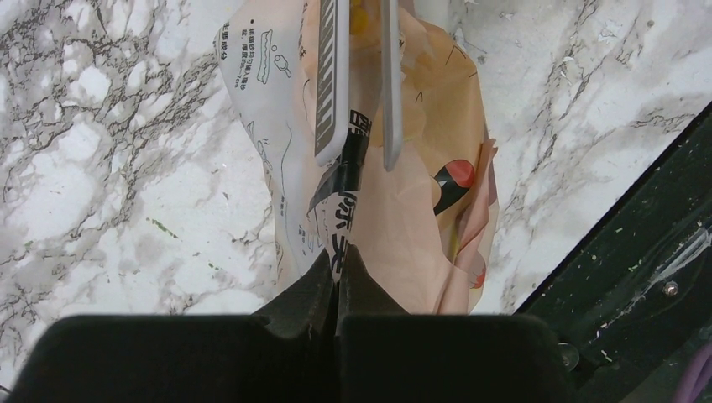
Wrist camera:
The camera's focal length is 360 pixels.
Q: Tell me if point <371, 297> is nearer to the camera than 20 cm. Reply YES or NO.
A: YES.
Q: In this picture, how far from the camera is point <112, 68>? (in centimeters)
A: Approximately 24.9 cm.
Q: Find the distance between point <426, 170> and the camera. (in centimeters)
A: Approximately 16.5 cm.
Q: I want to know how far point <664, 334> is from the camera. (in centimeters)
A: Approximately 29.5 cm.
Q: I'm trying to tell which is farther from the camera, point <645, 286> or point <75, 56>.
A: Point <645, 286>.
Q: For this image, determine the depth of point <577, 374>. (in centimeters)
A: Approximately 30.7 cm.
